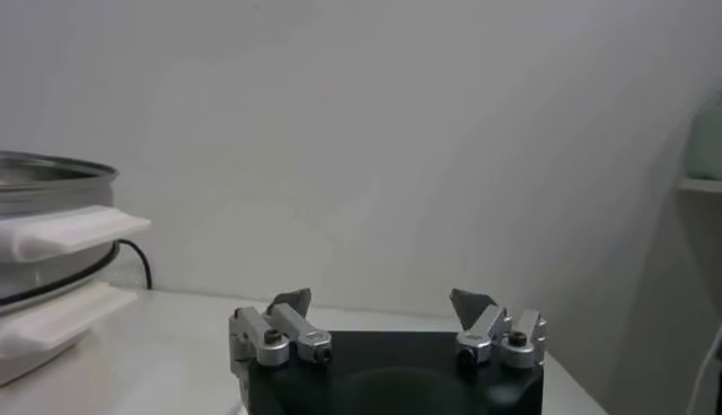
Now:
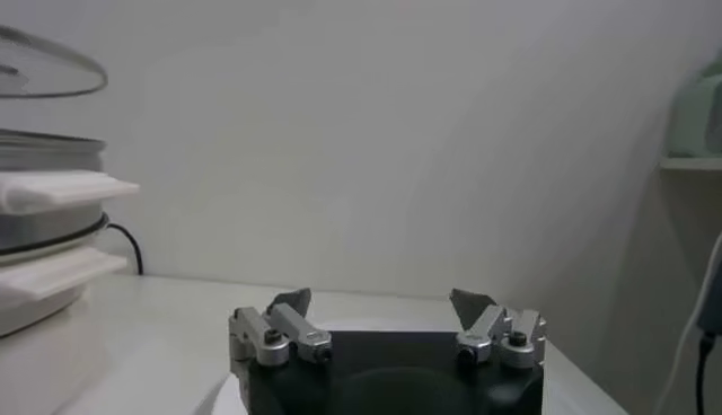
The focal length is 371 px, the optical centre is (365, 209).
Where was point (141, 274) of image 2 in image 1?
[150, 288]
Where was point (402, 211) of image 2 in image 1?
[412, 229]
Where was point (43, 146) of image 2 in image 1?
[55, 187]
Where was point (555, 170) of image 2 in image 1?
[569, 189]
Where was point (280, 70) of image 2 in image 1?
[291, 86]
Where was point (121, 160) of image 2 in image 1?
[131, 176]
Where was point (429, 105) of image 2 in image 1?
[441, 123]
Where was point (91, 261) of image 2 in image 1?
[102, 298]
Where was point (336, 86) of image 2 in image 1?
[347, 103]
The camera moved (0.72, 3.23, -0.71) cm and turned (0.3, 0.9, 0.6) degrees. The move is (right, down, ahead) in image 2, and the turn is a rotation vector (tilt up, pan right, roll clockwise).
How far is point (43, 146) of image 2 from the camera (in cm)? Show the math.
Match in image 1: (55, 187)
Lens distortion: small
Corrected for the turn = (55, 187) rotated by (-0.3, -0.9, -0.6) degrees = (45, 192)
Shift in y = 192 - 146 = 46 px
Pixels from centre = 192 - 209 = -17 px
Depth = (focal length * move down - pixels from centre * move ahead) / shift = (371 * 3.23 - (-17) * (-0.71)) / 46 = (1198.33 - 12.07) / 46 = 1186.26 / 46 = 25.8 cm
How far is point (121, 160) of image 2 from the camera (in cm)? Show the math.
Match in image 1: (131, 176)
Lens distortion: small
Corrected for the turn = (131, 176) rotated by (-0.3, -0.9, -0.6) degrees = (123, 180)
Shift in y = 180 - 160 = 20 px
Pixels from centre = 180 - 209 = -29 px
Depth = (focal length * move down - pixels from centre * move ahead) / shift = (371 * 3.23 - (-29) * (-0.71)) / 20 = (1198.33 - 20.59) / 20 = 1177.74 / 20 = 58.9 cm
